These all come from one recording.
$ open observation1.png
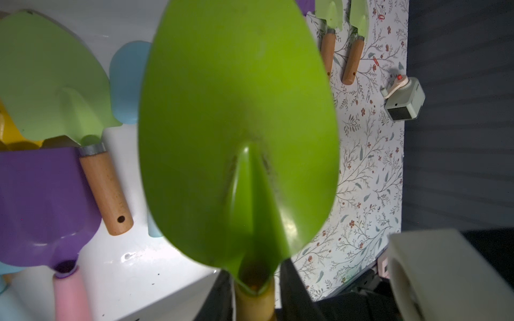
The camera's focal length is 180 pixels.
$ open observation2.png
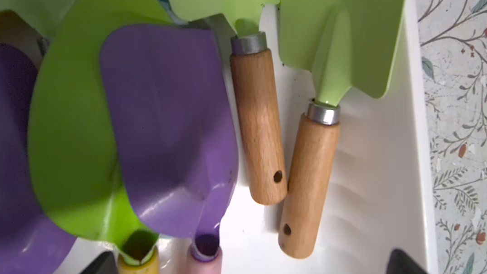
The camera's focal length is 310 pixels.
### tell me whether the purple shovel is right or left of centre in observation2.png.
Left.

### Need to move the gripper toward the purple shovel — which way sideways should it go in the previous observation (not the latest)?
Left.

